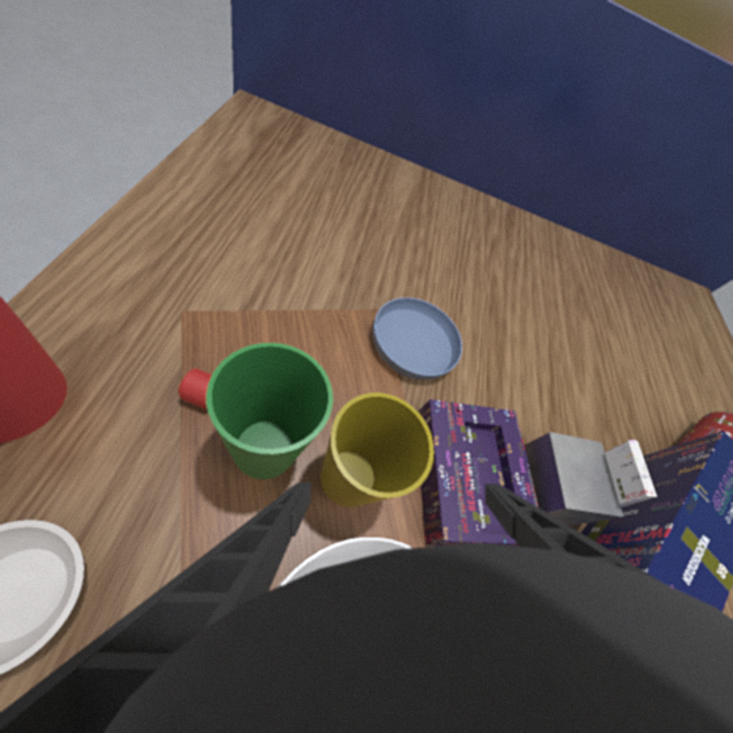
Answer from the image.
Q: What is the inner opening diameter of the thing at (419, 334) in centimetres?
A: 10.6 centimeters.
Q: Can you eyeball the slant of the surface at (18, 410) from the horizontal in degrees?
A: 88°.
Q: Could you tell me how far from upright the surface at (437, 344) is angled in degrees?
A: 90°.
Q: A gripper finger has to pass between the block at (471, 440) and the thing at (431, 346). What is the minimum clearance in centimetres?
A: 3.6 centimeters.
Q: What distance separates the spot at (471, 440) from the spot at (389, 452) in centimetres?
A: 10.2 centimeters.
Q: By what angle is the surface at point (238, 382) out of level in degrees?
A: 84°.
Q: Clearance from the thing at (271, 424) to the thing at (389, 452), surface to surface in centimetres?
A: 0.6 centimeters.
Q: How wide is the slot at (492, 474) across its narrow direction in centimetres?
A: 4.2 centimeters.
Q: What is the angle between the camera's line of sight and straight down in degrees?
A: 35°.
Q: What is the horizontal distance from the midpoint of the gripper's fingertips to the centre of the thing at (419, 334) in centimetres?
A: 23.8 centimeters.
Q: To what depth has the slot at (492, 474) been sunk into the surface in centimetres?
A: 1.4 centimeters.
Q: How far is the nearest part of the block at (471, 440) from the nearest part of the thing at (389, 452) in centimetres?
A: 4.2 centimeters.
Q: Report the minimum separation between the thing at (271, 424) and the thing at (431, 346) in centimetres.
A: 12.5 centimeters.
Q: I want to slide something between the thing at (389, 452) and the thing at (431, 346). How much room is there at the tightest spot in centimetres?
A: 9.7 centimeters.
